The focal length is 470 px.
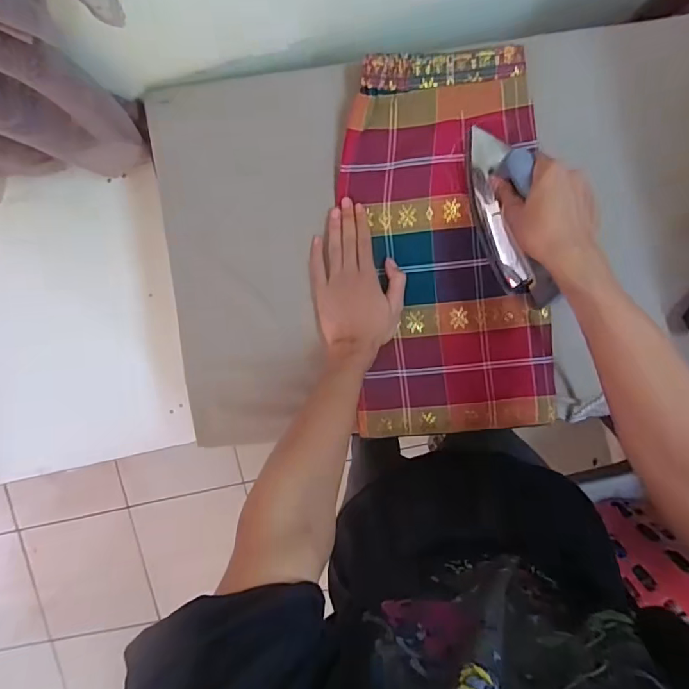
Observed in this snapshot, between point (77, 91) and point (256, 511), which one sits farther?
point (77, 91)

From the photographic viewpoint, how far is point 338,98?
0.58 metres

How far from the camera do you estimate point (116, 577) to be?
1.81 meters

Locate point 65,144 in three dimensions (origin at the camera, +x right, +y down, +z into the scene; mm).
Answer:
(-374, -269, 609)

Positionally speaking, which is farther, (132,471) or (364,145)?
(132,471)

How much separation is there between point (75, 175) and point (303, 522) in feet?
2.27

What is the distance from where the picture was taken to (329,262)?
0.60m

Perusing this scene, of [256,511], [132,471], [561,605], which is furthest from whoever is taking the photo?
[132,471]

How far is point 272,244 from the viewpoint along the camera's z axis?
62.1 centimetres

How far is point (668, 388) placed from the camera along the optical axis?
0.36 m

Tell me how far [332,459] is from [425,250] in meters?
0.30

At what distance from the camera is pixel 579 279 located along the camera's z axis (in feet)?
1.39

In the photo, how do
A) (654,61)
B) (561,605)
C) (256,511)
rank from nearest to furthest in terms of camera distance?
(256,511) → (561,605) → (654,61)

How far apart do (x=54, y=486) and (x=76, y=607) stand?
46.2cm

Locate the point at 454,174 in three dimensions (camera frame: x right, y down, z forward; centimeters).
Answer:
(13.6, -21.5, 58.0)

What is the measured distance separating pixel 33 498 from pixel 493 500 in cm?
194.1

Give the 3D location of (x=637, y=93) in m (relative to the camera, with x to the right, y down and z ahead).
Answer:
(0.367, -0.318, 0.582)

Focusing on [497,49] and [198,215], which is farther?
[198,215]

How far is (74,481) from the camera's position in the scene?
194.3cm

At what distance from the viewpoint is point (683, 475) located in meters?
0.35

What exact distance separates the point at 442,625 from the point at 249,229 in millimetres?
490

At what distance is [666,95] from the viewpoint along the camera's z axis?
0.58 m

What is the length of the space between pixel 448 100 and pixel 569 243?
0.831 feet
